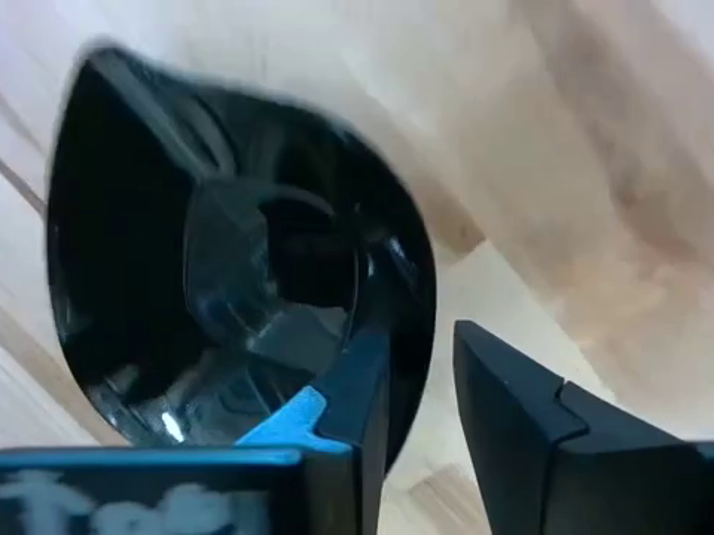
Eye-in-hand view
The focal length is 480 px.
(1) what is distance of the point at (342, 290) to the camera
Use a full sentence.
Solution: The z-distance from the camera to the point at (342, 290) is 113 mm.
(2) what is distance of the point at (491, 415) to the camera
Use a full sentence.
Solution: The z-distance from the camera to the point at (491, 415) is 82 mm.
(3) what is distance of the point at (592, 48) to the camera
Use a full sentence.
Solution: The z-distance from the camera to the point at (592, 48) is 97 mm.
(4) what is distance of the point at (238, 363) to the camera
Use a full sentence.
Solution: The z-distance from the camera to the point at (238, 363) is 121 mm.
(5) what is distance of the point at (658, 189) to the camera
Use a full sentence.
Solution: The z-distance from the camera to the point at (658, 189) is 101 mm.
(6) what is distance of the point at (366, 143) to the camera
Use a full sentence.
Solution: The z-distance from the camera to the point at (366, 143) is 112 mm.
